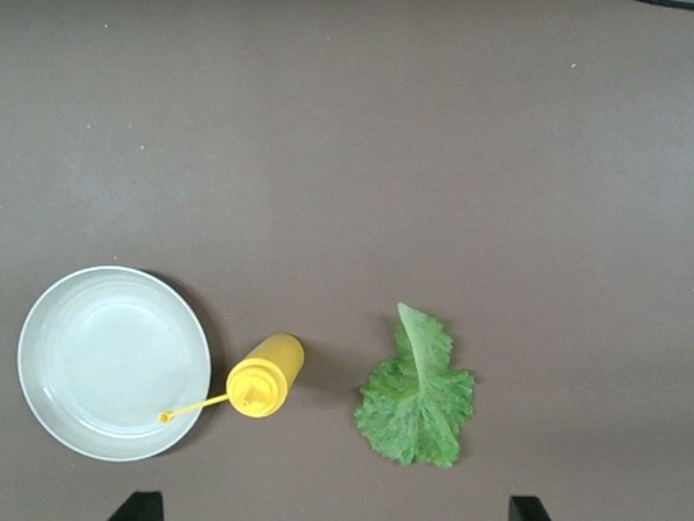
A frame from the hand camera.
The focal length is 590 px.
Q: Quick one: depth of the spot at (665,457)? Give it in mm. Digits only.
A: 562
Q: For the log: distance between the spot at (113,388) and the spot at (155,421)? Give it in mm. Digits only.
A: 57
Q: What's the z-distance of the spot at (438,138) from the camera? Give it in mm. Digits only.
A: 578
